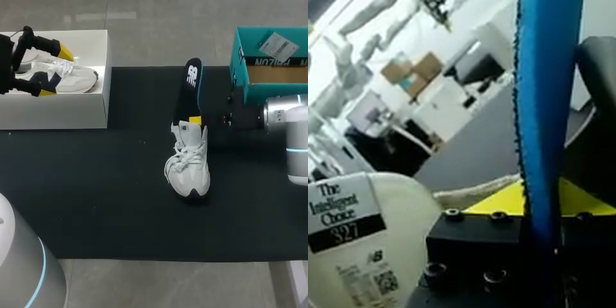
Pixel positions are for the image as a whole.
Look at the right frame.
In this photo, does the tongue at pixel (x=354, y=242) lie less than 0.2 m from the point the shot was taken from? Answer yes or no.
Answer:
yes
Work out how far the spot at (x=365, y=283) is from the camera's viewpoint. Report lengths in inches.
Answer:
around 5.5 in
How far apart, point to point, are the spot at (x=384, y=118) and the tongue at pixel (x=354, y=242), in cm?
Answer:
around 466.8 cm
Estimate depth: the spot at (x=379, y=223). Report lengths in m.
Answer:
around 0.142 m
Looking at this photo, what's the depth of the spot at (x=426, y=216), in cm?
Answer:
around 13.6 cm
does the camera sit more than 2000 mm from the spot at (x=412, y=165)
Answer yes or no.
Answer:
yes
